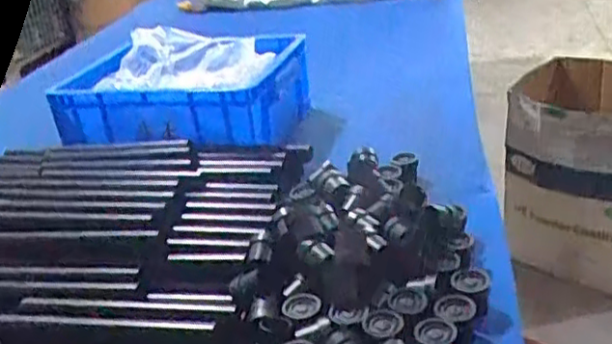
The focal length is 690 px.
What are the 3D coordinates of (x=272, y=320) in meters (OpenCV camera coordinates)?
(-0.029, 0.129, 0.599)

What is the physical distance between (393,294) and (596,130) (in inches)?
31.98

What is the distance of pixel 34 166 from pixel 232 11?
83.3 centimetres

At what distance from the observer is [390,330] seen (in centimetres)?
58.9

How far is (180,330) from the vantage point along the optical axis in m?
0.606

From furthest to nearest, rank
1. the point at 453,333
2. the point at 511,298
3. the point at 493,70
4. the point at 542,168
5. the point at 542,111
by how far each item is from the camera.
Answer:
the point at 493,70
the point at 542,168
the point at 542,111
the point at 511,298
the point at 453,333

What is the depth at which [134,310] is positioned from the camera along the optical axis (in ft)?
2.085

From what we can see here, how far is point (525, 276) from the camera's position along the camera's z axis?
5.063 ft

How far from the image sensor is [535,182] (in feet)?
4.863

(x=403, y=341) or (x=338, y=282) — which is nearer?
(x=403, y=341)

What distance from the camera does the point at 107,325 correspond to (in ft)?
2.051

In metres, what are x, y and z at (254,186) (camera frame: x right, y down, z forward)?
(-0.061, 0.017, 0.808)

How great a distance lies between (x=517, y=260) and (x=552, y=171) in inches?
8.87

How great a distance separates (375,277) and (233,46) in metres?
0.493

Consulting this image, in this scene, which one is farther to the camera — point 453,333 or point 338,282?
point 338,282

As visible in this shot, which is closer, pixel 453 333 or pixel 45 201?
pixel 453 333

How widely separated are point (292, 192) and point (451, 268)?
23.0 centimetres

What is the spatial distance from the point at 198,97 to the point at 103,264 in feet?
0.896

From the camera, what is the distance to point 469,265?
25.26 inches

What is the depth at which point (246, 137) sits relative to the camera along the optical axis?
887 millimetres

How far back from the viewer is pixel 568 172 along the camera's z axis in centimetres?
140.4

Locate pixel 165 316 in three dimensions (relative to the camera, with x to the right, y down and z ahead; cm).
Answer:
(-12.8, 13.2, 62.6)

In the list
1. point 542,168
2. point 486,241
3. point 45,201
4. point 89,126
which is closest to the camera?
point 486,241
